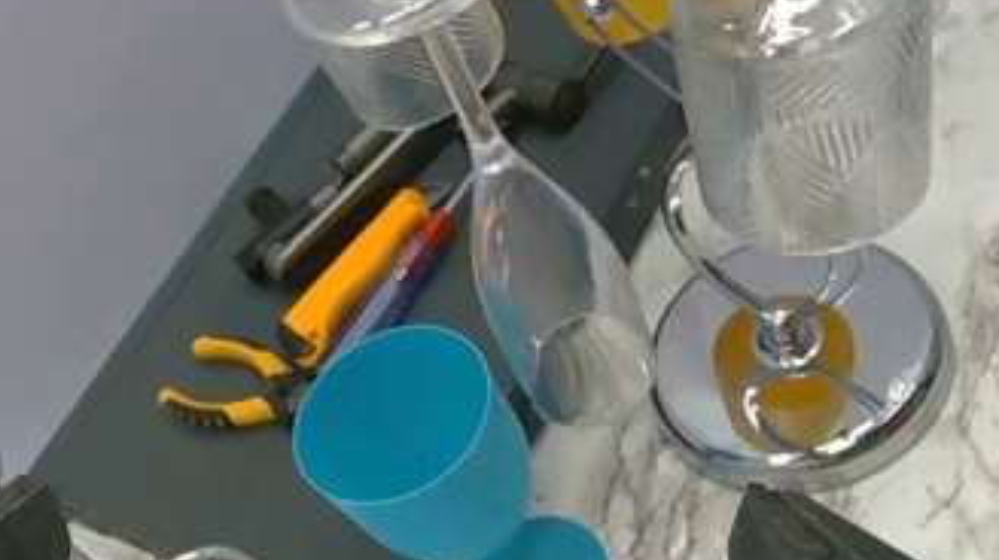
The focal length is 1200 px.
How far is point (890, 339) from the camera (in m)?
0.566
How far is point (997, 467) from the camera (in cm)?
52.8
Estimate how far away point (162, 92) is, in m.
0.795
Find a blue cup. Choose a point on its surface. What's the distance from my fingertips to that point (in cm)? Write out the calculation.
Where the fingertips would meet: at (394, 519), depth ≈ 14.9 cm
Blue cup: at (409, 427), depth ≈ 51.5 cm
Ahead = object depth − fingertip depth = 51.5 − 14.9 = 36.6 cm
Right of the fingertips ≈ -1.0 cm
Down from the fingertips ≈ 0.7 cm
Total distance = √(ahead² + right² + down²) = √(36.6² + (-1.0)² + 0.7²) = 36.6 cm
